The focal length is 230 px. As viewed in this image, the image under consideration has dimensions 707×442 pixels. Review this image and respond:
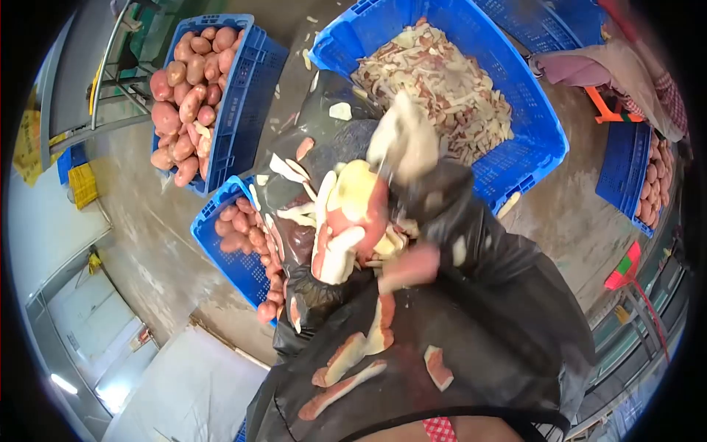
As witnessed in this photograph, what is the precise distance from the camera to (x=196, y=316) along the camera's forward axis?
159.4 centimetres

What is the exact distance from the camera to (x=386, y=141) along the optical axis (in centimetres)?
25.7

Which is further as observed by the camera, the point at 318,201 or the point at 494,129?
the point at 494,129

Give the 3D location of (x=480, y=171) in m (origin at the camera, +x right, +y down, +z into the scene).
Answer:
(0.389, -0.139, 0.612)

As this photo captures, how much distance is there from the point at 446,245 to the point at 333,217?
0.155m

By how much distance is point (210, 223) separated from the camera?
73.4 centimetres

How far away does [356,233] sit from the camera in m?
0.280

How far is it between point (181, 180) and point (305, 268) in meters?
0.556

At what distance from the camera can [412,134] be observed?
252 millimetres

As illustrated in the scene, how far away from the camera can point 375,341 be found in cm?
21.3

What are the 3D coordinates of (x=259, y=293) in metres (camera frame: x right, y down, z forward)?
(-0.391, 0.312, 0.826)

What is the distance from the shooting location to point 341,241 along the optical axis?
288 mm

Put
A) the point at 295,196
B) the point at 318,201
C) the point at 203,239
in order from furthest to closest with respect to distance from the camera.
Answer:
1. the point at 203,239
2. the point at 295,196
3. the point at 318,201

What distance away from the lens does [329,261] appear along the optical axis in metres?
0.295

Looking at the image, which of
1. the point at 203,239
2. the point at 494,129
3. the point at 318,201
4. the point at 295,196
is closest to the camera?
the point at 318,201

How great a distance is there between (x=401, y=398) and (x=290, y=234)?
1.068 ft

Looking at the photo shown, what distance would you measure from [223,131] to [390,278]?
0.626 m

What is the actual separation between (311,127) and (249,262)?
2.427 feet

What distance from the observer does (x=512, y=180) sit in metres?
0.450

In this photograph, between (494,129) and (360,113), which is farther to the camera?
(494,129)

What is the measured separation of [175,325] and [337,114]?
3091mm

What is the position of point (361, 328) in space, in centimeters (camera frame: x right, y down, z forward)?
(0.8, 13.1, 24.3)

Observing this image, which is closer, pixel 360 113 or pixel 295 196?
pixel 360 113
